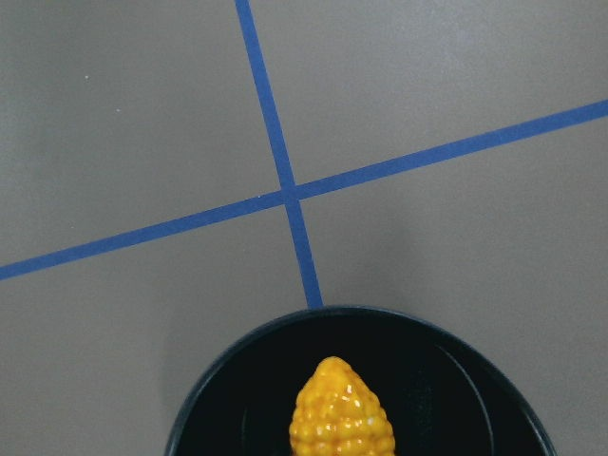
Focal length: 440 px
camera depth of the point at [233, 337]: 28.9 cm
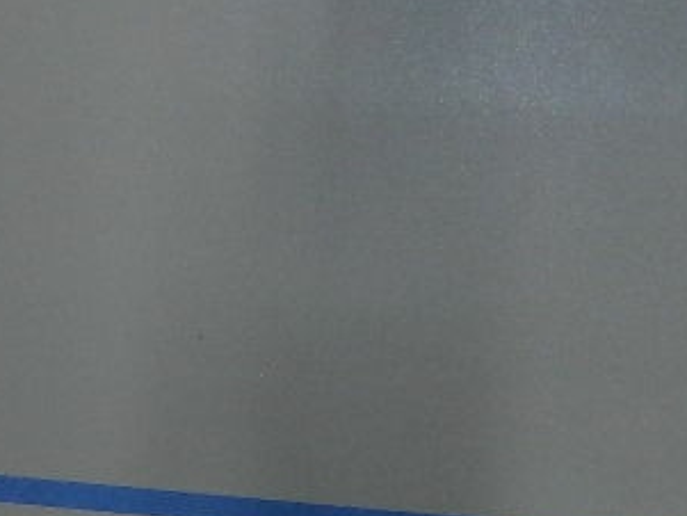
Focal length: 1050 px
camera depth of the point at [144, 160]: 41.7 cm
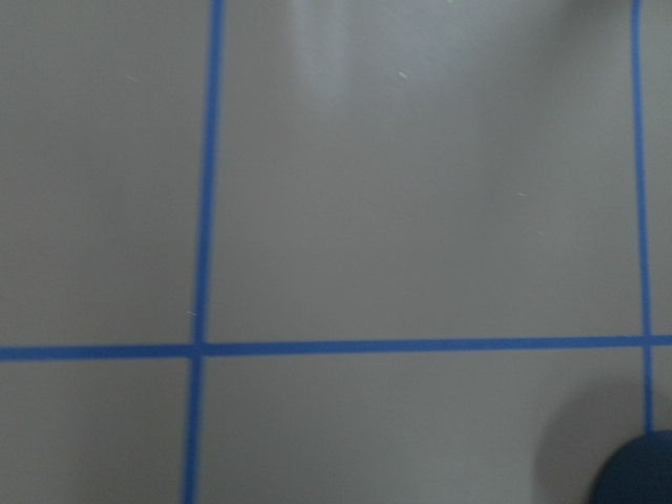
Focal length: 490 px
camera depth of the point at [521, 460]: 41.5 cm
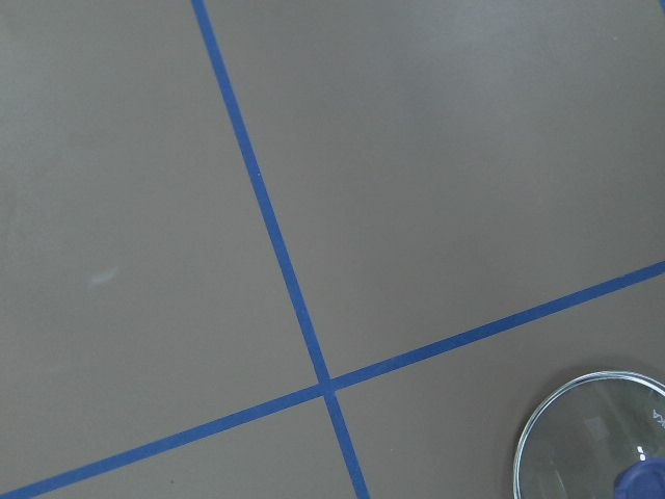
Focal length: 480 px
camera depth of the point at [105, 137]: 40.0 cm
